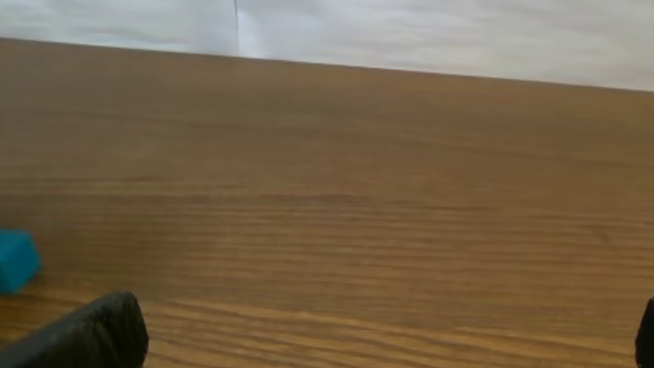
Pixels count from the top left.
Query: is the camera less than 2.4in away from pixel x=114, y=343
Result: No
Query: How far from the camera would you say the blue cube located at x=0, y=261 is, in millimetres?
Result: Approximately 332mm
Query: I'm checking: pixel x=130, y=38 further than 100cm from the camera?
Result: No
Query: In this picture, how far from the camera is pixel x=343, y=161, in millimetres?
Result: Approximately 457mm
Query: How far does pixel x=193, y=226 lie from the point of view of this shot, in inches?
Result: Approximately 15.4in
